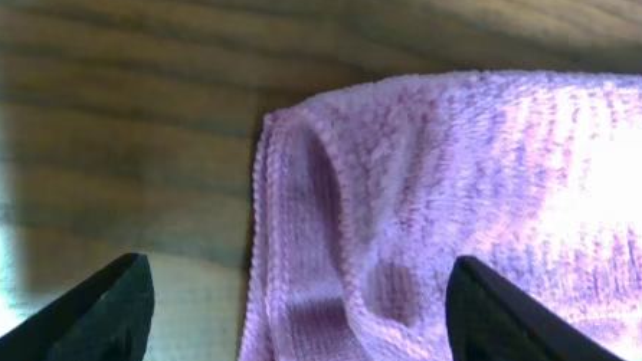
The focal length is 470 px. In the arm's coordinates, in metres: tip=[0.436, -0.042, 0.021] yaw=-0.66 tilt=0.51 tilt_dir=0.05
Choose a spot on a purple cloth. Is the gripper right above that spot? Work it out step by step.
Purple cloth: at (569, 176)
Spot straight below the gripper: (251, 231)
Gap right in the picture ≈ 0.097 m
Gap up in the picture ≈ 0.008 m
Picture right, in the arm's axes = (cos(yaw), sin(yaw)) = (cos(-0.66), sin(-0.66)) = (0.790, -0.613)
Picture up, in the arm's axes = (-sin(yaw), cos(yaw)) = (0.613, 0.790)
Move = gap right · picture right + gap up · picture up = 0.097 · (0.790, -0.613) + 0.008 · (0.613, 0.790) = (0.082, -0.053) m
Target = tip + move = (0.436, -0.042) + (0.082, -0.053) = (0.518, -0.095) m
Length of the move = √(0.082² + (-0.053)²) = 0.098 m
Lined up (within 0.02 m)? 0.098 ≥ 0.02, so no
